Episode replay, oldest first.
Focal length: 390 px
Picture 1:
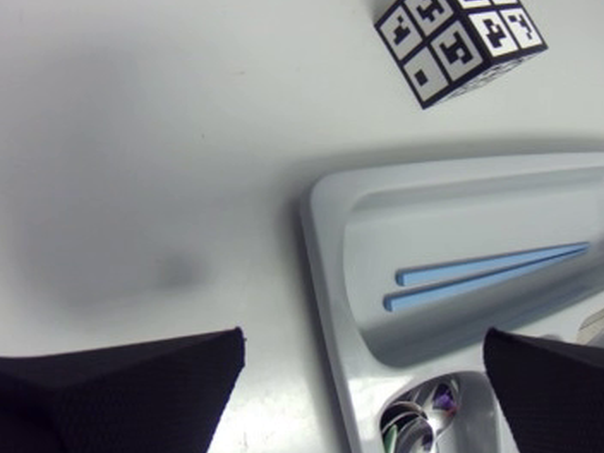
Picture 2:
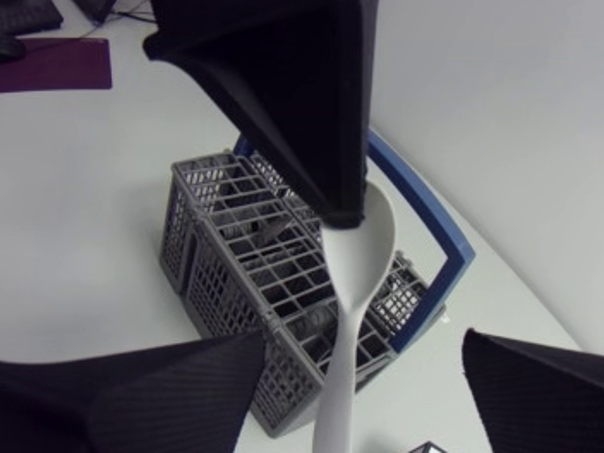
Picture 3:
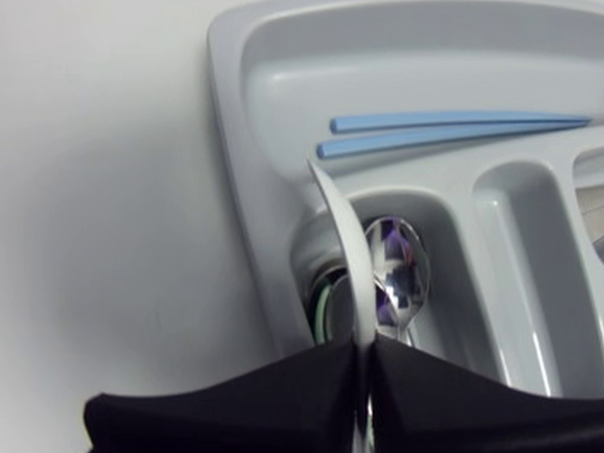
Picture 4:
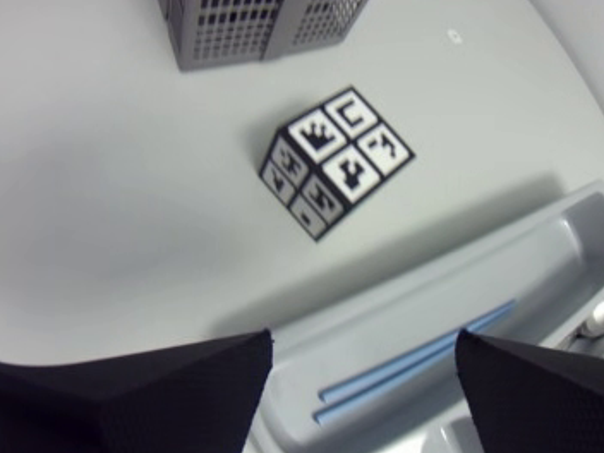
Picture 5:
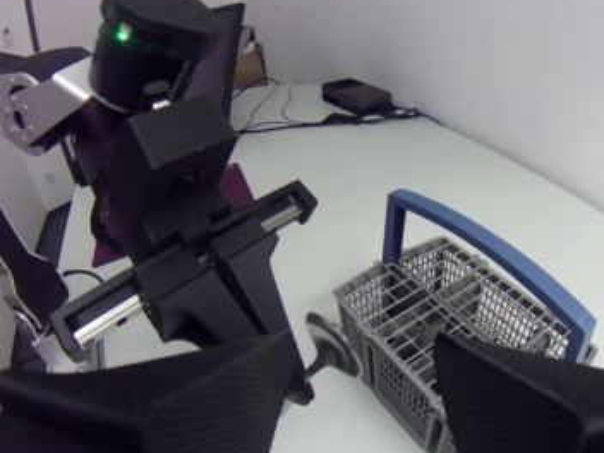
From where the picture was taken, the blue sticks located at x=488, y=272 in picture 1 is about 7.9 in away.
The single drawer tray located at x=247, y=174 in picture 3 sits 5.0 in from the camera.
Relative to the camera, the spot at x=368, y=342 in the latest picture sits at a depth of 13.5 in.
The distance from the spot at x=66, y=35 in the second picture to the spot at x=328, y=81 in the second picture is 33.1 in.
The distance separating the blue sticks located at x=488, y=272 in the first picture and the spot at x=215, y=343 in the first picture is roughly 6.6 in.
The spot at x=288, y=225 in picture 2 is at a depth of 12.0 in.
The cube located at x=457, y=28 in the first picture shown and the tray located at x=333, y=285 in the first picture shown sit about 5.2 in from each other.
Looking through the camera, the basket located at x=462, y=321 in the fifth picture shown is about 12.3 in away.
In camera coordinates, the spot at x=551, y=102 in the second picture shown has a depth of 21.8 in.
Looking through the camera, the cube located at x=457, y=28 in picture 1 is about 6.2 in away.
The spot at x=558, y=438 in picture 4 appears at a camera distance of 2.0 in.
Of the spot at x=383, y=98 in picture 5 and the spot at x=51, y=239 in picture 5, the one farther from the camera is the spot at x=51, y=239 in picture 5.
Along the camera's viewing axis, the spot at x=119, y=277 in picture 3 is 5.7 in out.
